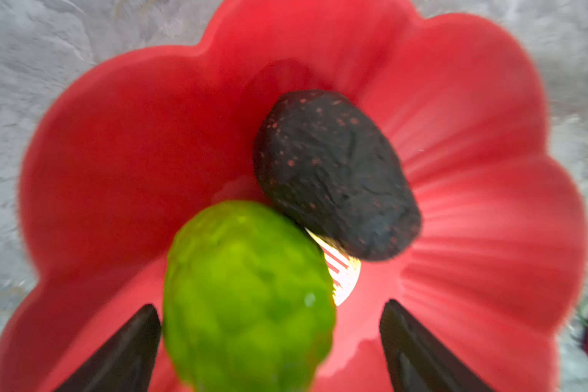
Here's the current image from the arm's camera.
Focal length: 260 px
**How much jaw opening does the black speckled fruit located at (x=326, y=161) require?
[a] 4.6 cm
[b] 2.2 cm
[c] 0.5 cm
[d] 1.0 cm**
a

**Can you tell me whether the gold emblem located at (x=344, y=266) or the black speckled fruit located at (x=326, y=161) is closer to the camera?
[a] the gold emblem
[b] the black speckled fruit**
b

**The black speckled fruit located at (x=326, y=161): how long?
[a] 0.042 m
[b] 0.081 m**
b

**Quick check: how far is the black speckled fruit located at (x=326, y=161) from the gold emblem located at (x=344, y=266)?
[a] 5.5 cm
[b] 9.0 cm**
b

